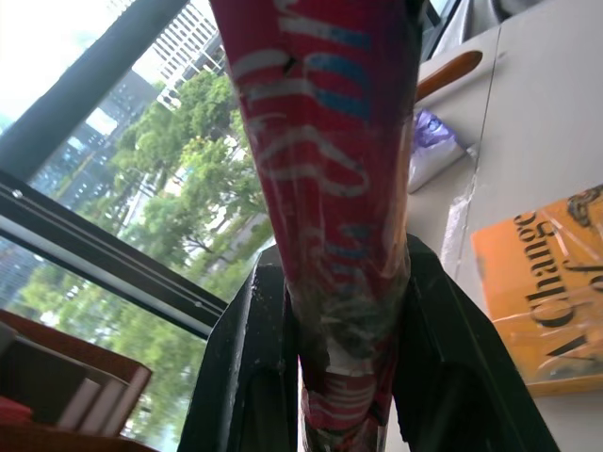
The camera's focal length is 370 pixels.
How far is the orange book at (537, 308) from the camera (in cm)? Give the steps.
Physical size ~ 14.1 cm
Edges: (537, 210), (537, 395)
Size in the image = 395 - 210 = 185 px
Depth = focal length * physical size / size in the image = 370 * 14.1 / 185 = 28.2 cm
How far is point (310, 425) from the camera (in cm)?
7.9
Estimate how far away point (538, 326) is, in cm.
26.0
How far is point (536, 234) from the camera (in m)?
0.289
